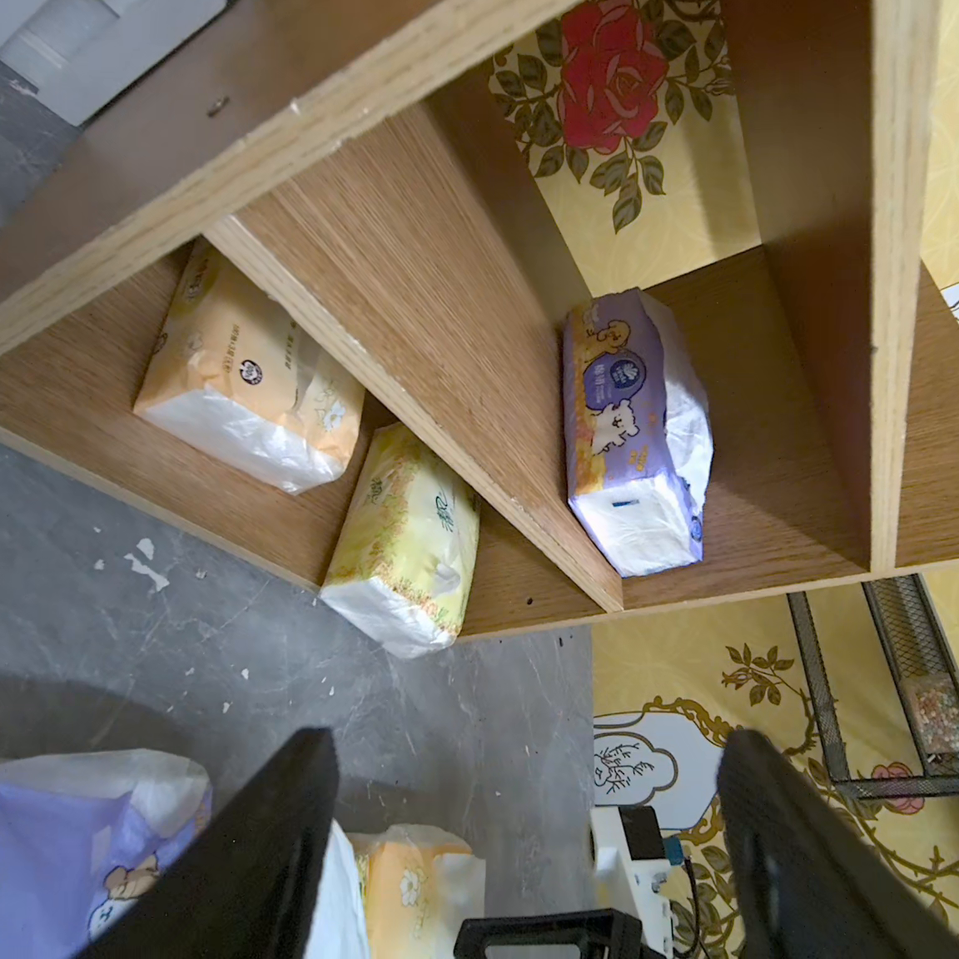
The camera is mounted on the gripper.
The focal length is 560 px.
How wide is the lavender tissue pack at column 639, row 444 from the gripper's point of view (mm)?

75 mm

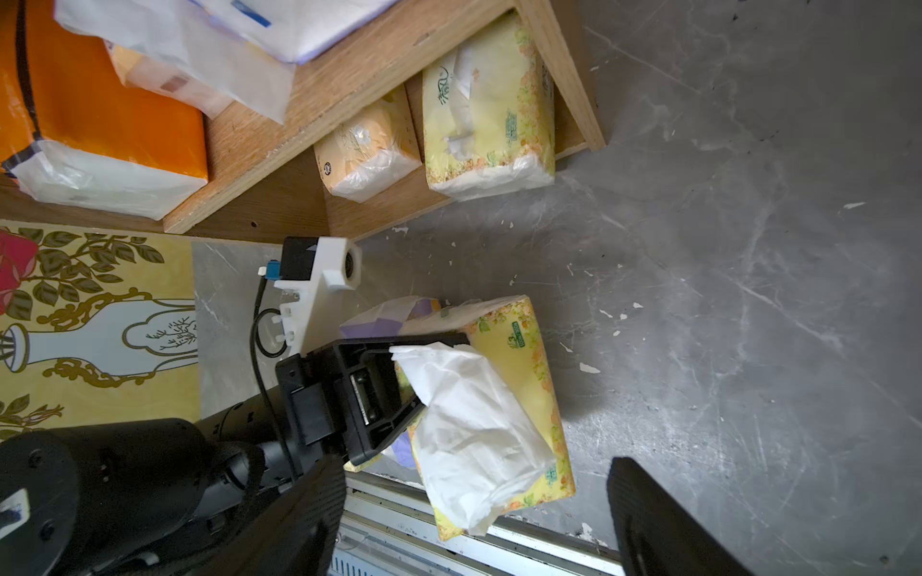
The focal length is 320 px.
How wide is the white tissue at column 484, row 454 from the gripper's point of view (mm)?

63 mm

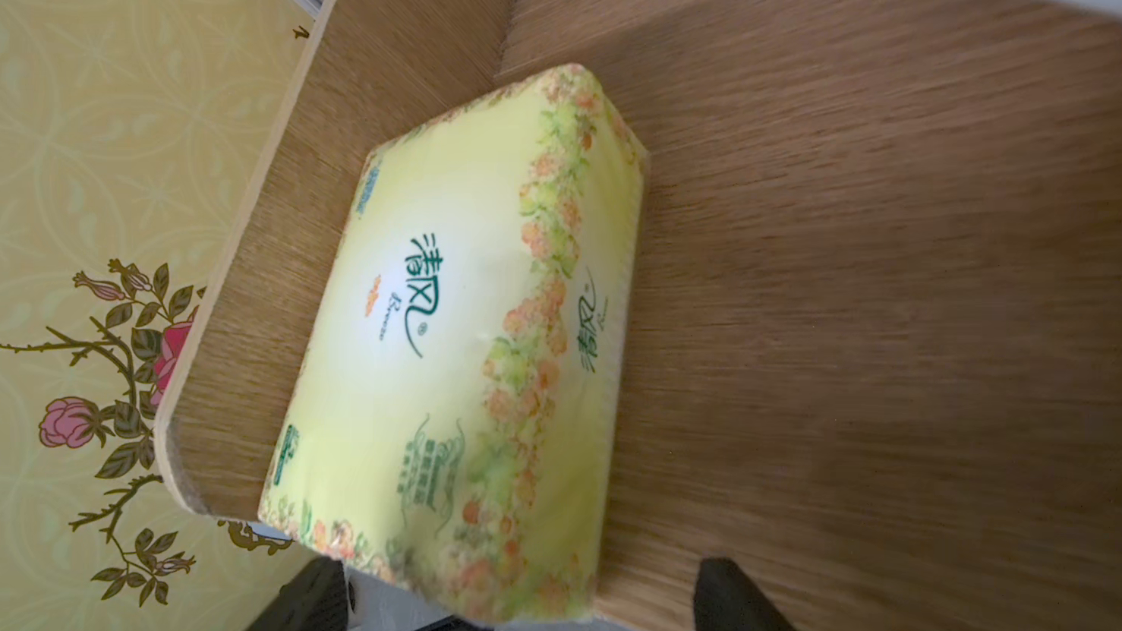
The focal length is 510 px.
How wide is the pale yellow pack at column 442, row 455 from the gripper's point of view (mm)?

93 mm

